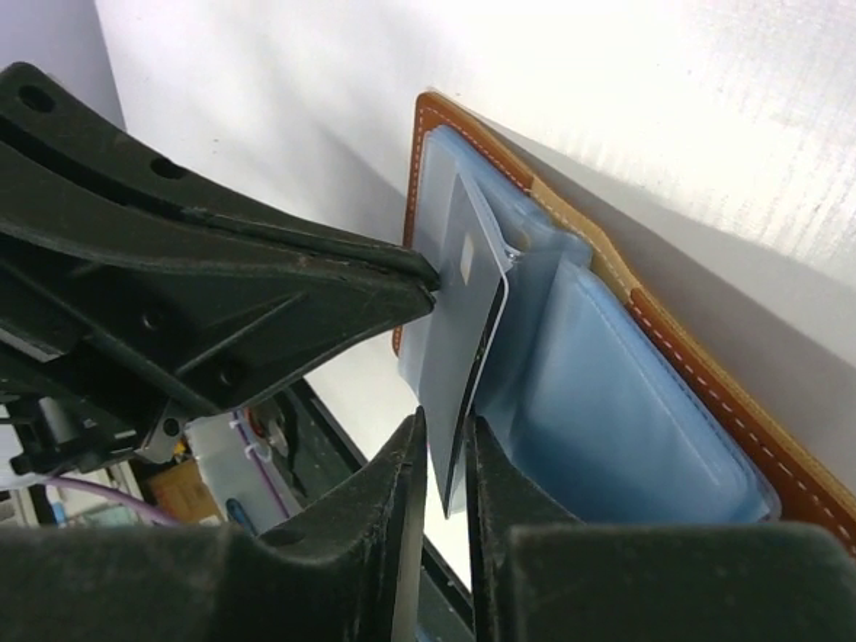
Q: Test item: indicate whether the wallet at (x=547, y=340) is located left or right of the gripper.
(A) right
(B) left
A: (A) right
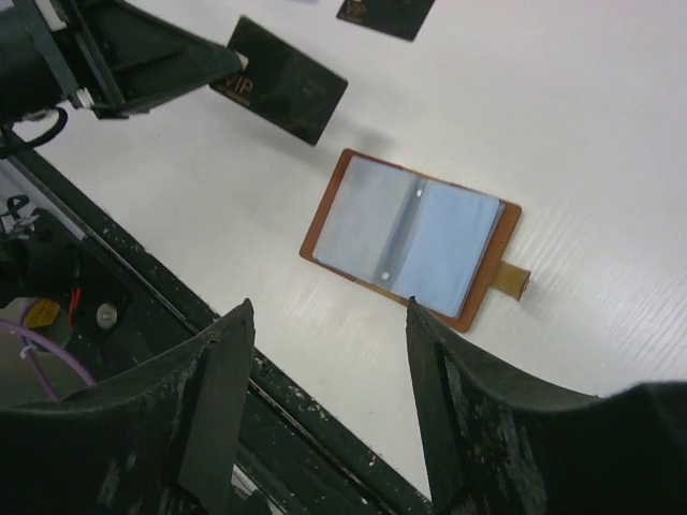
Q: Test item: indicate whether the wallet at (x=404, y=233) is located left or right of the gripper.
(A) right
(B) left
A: (A) right
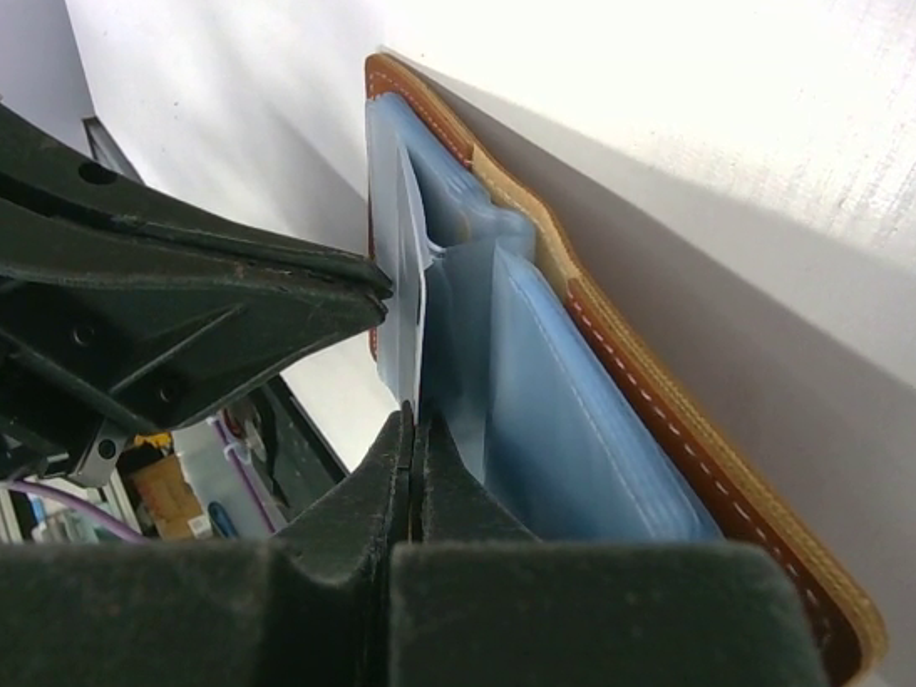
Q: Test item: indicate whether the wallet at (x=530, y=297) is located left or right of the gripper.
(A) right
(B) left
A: (A) right
